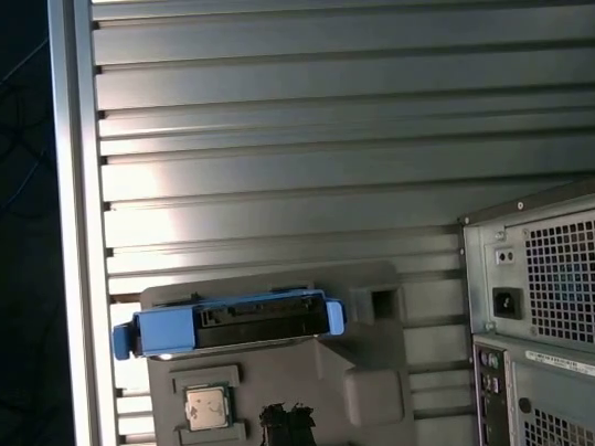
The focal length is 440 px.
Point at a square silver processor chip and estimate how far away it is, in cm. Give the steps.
Pixel: (206, 402)
Opposite edges: (207, 386), (207, 428)
Size in pixels = 428 - 386 = 42 px
Actual size: about 3.4 cm
Depth = focal length * actual size / size in pixels = 440 * 3.4 / 42 = 35.6 cm
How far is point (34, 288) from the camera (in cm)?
115.2
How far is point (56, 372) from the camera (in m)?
1.149
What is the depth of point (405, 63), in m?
0.381
